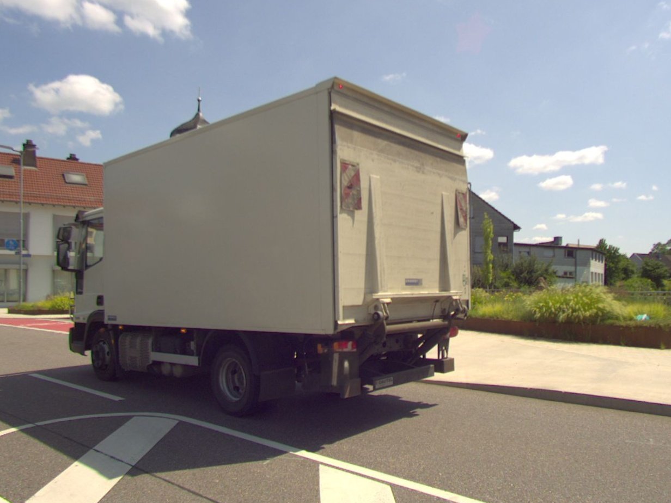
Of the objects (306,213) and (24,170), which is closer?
(306,213)

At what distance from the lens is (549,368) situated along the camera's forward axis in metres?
7.83

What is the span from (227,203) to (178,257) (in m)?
1.06

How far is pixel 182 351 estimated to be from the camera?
6163 millimetres

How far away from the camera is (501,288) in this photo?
213 inches

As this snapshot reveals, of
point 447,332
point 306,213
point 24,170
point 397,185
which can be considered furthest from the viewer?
point 24,170

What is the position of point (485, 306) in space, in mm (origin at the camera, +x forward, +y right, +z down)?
(5086, 1409, 503)

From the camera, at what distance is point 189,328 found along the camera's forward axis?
6.04 metres

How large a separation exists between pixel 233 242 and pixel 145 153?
2067mm

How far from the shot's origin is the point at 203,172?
595 centimetres

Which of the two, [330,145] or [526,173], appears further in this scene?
[526,173]

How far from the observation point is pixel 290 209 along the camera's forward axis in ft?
16.4

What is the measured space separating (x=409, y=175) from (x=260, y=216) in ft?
5.60

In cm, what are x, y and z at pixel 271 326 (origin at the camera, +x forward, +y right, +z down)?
(513, -61, 69)

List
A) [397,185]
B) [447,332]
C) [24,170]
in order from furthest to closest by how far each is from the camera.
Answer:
[24,170] → [447,332] → [397,185]

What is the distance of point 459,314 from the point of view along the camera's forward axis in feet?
14.6

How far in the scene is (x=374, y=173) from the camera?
4.38 m

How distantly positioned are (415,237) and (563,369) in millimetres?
4673

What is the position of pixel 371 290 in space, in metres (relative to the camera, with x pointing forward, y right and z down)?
(4.35, 0.29, 0.30)

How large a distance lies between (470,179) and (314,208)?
1.47m

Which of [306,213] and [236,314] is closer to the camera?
[306,213]

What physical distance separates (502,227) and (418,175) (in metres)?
1.57

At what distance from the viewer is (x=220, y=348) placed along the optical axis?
5872 mm
